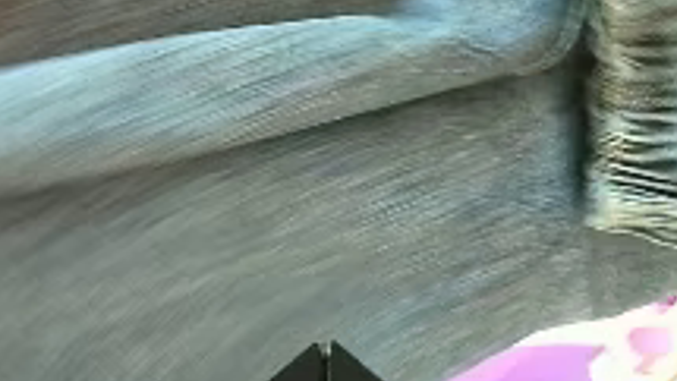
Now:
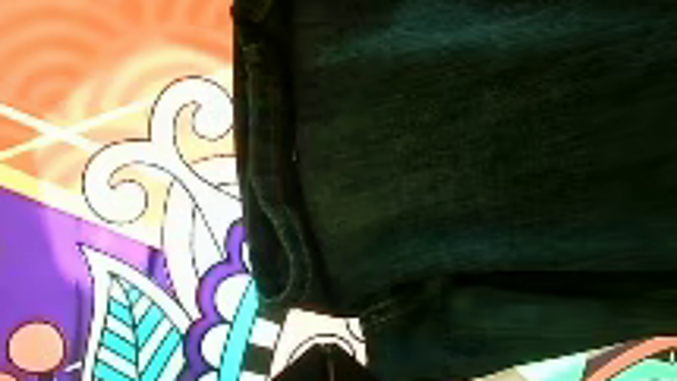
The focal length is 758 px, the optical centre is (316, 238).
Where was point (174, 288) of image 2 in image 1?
out of view
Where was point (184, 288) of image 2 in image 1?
out of view
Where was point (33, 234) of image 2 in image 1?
out of view
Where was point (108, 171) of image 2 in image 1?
out of view
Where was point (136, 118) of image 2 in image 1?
out of view
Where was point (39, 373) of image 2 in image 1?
out of view
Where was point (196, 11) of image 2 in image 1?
out of view
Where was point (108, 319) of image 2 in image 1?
out of view
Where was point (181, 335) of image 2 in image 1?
out of view
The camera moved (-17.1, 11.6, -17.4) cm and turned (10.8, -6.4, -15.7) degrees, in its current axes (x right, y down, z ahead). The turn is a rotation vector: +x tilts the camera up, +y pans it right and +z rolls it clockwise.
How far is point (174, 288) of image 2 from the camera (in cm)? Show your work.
In image 1: out of view, so can't triangulate
Depth ≈ 46.4 cm
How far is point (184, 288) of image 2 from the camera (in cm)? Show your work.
In image 1: out of view, so can't triangulate
Depth ≈ 46.5 cm
